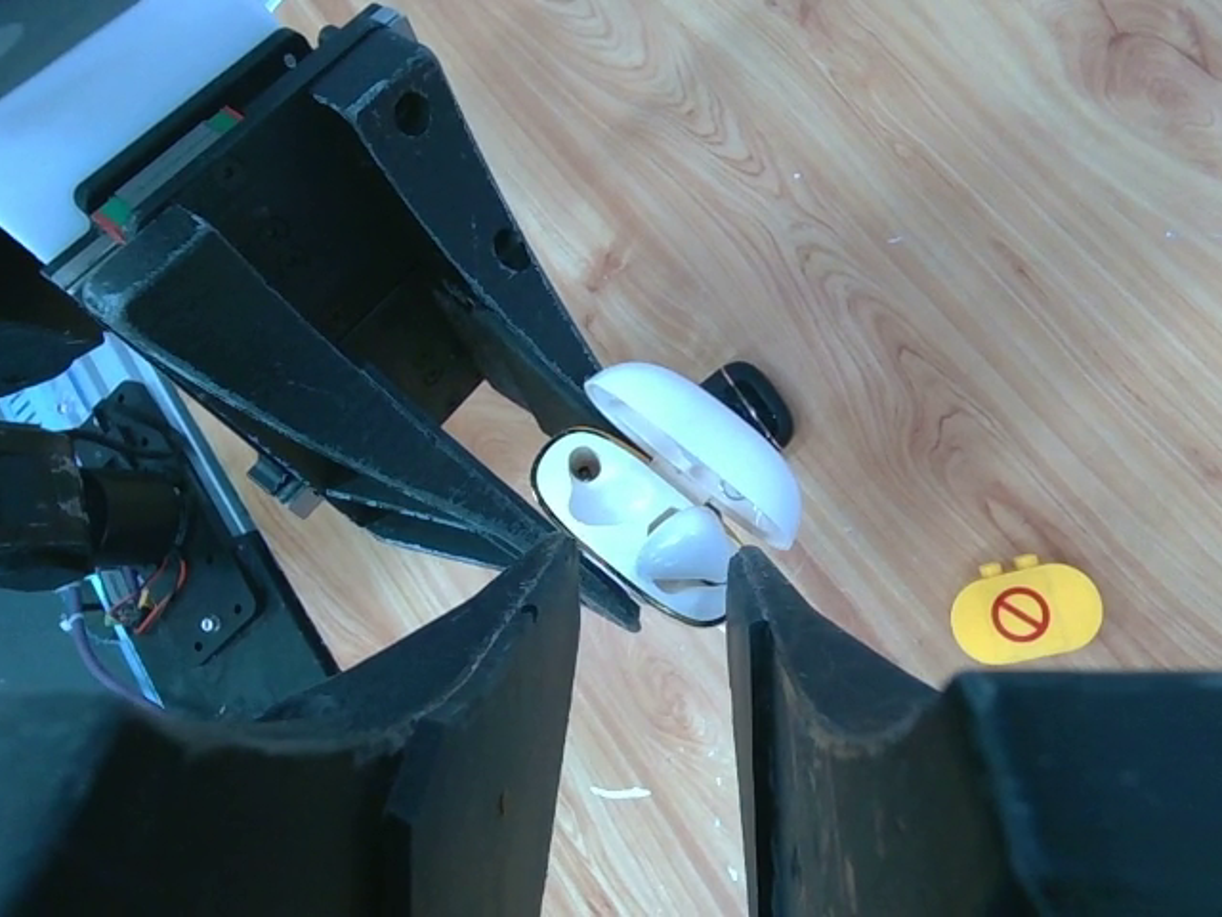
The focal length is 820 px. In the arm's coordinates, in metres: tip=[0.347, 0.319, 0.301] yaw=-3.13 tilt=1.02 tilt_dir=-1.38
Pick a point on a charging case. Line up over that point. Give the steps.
Charging case: pixel (642, 491)
Going straight down, the gripper lands at: (831, 552)
Offset right in the picture ≈ -0.009 m
Offset up in the picture ≈ 0.013 m
Picture right, in the arm's axes = (cos(yaw), sin(yaw)) = (cos(-3.13), sin(-3.13)) = (-1.000, -0.012)
Picture up, in the arm's axes = (-sin(yaw), cos(yaw)) = (0.012, -1.000)
Move = offset right · picture right + offset up · picture up = -0.009 · (-1.000, -0.012) + 0.013 · (0.012, -1.000) = (0.009, -0.013) m
New position = tip + move = (0.347, 0.319) + (0.009, -0.013) = (0.356, 0.306) m
Distance to move = √(0.009² + (-0.013)²) = 0.016 m
Lined up before the move (within 0.02 m)? 0.016 < 0.02, so yes
